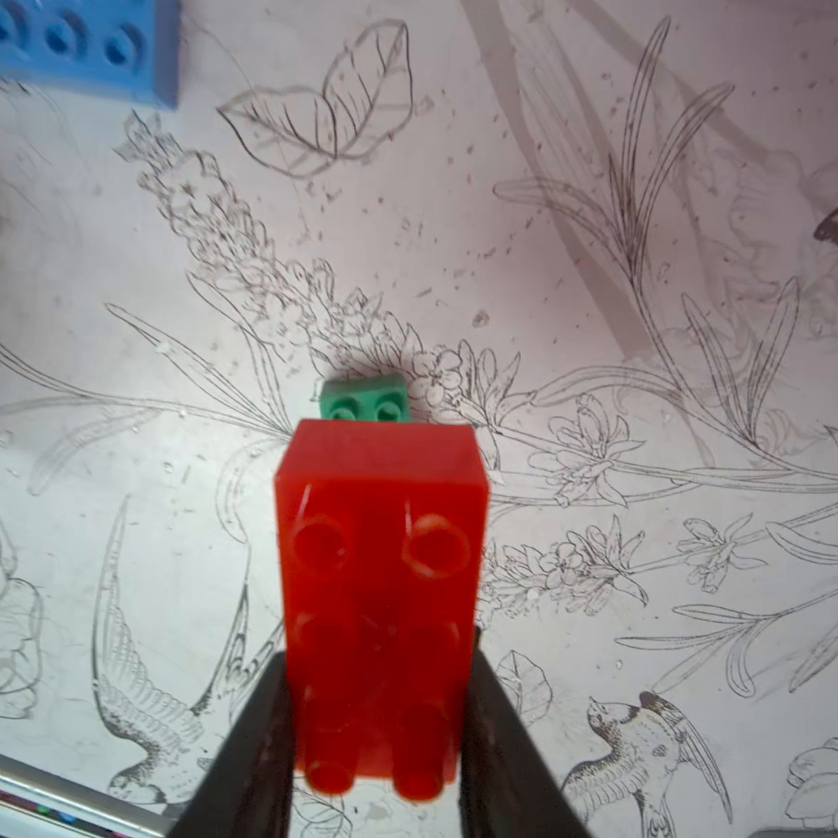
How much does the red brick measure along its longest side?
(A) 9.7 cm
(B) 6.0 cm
B

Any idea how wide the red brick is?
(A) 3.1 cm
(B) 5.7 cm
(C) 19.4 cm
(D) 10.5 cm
A

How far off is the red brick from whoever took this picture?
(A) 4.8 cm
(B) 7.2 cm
B

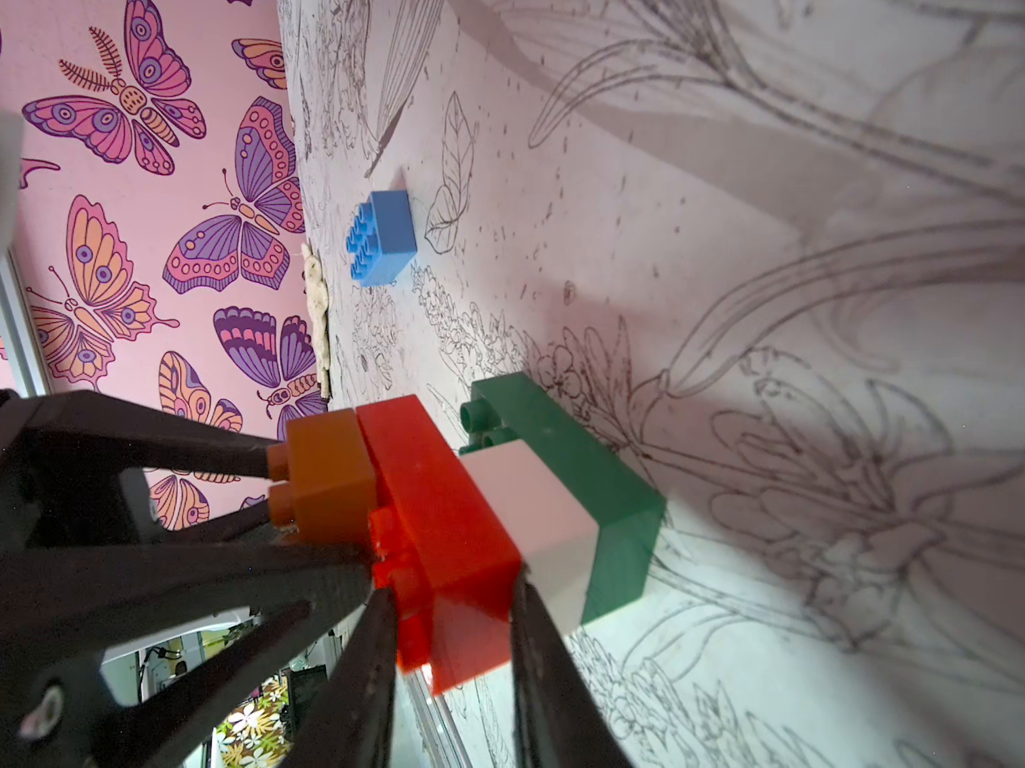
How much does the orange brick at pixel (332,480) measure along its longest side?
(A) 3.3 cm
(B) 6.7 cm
A

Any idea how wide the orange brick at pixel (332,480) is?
2.1 cm

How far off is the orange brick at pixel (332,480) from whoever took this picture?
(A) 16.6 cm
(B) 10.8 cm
B

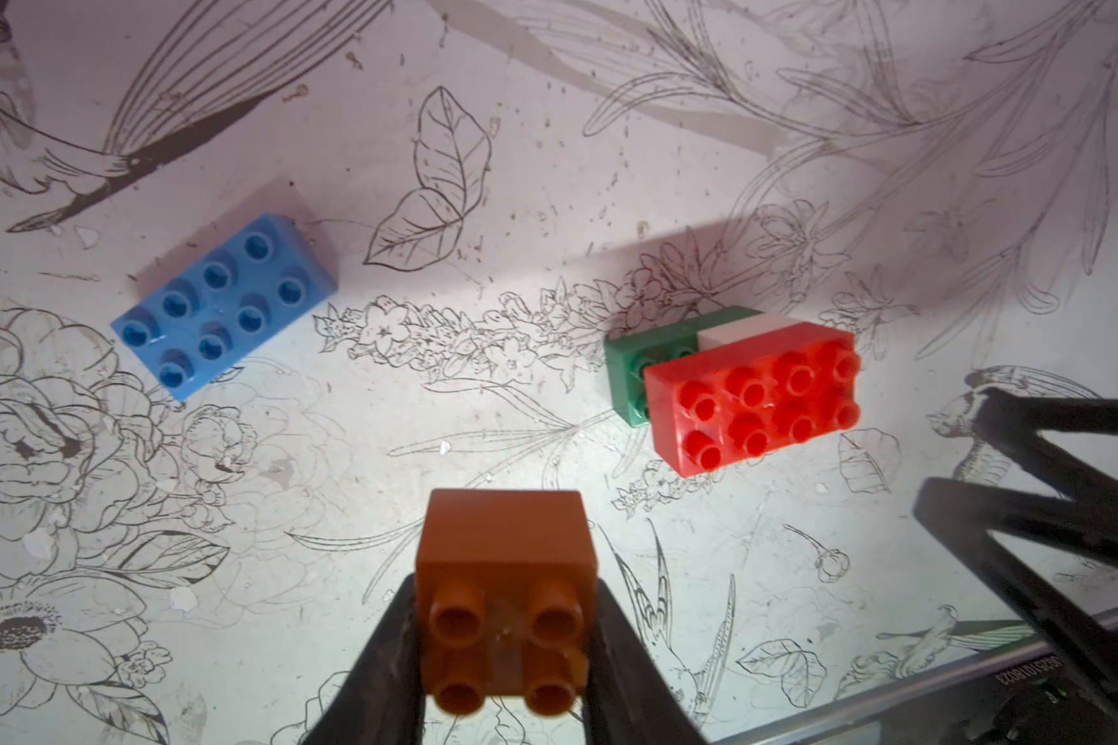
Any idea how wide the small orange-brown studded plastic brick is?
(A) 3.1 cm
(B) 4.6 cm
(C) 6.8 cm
A

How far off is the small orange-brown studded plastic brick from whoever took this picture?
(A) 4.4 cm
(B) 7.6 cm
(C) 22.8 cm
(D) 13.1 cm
B

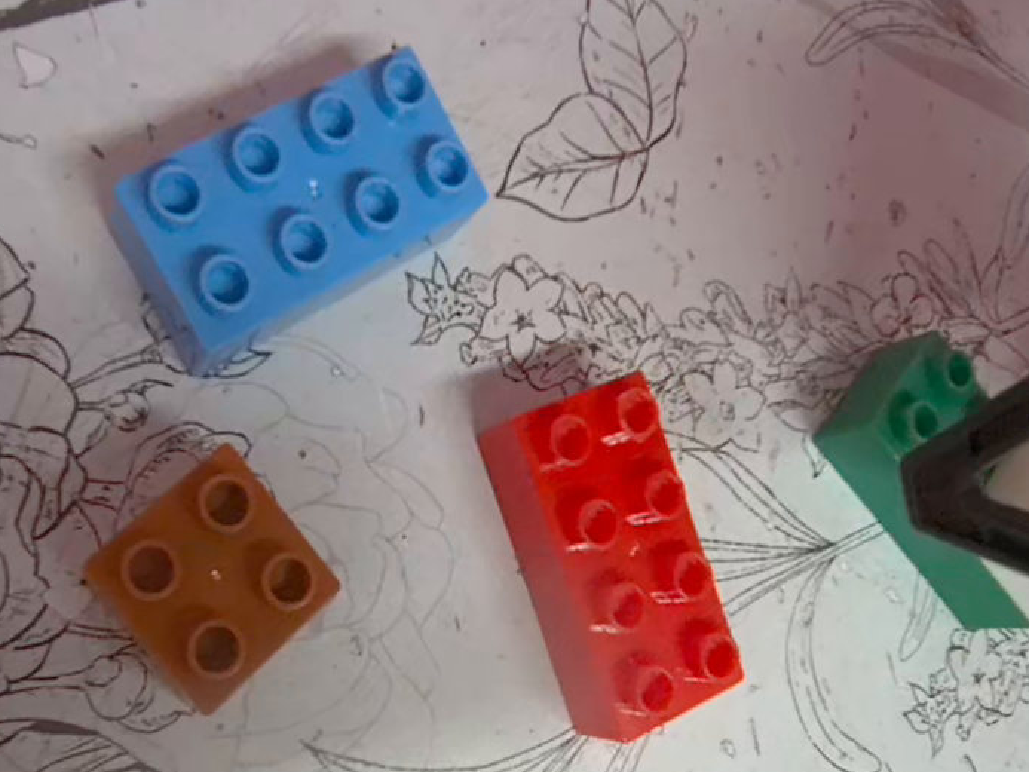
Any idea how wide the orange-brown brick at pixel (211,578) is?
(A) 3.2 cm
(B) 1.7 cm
A

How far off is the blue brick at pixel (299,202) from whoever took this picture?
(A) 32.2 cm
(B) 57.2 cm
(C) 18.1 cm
C

